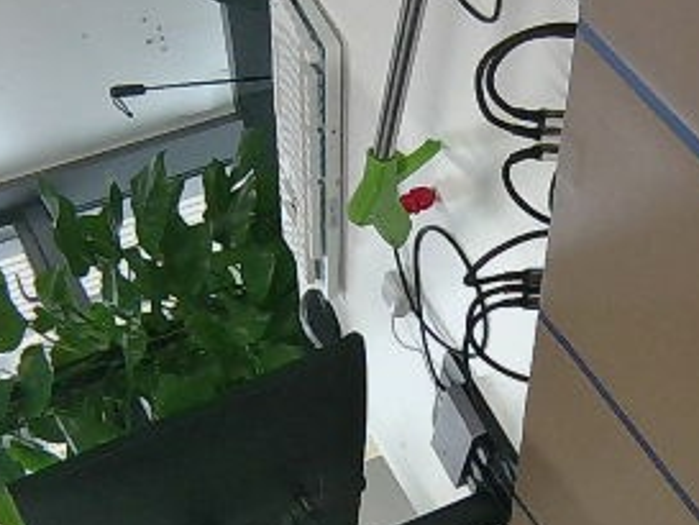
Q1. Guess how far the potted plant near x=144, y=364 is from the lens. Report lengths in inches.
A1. 122.1

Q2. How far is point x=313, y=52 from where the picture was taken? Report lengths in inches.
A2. 50.2

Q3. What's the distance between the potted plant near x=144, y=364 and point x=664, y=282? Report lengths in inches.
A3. 100.2

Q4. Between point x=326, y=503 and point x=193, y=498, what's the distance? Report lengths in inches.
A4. 6.7

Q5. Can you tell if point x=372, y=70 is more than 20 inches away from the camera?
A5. Yes

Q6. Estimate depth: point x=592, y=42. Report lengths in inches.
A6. 25.8

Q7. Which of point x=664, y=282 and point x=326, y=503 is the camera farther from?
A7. point x=326, y=503

